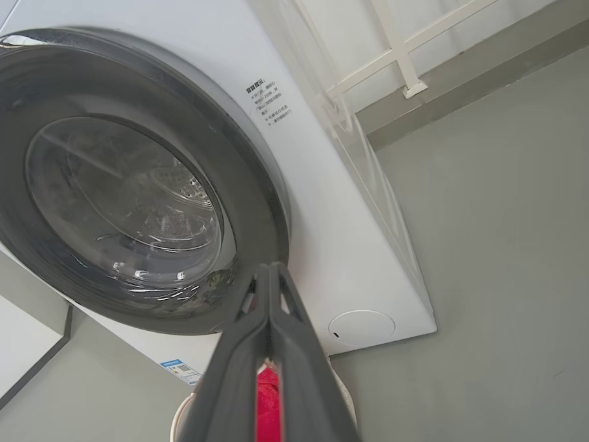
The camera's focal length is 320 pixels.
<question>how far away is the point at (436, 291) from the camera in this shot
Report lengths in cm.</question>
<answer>It's about 58.7 cm away.</answer>
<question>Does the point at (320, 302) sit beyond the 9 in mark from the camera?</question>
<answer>Yes</answer>
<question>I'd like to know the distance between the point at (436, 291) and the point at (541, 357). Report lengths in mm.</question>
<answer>Best guess: 173 mm.</answer>
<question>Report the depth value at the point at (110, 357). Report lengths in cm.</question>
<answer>It's roughly 109.1 cm from the lens.</answer>
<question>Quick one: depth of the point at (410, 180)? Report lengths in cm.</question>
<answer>The depth is 87.4 cm.</answer>
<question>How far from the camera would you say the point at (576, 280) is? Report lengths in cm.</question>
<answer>Roughly 48.3 cm from the viewpoint.</answer>
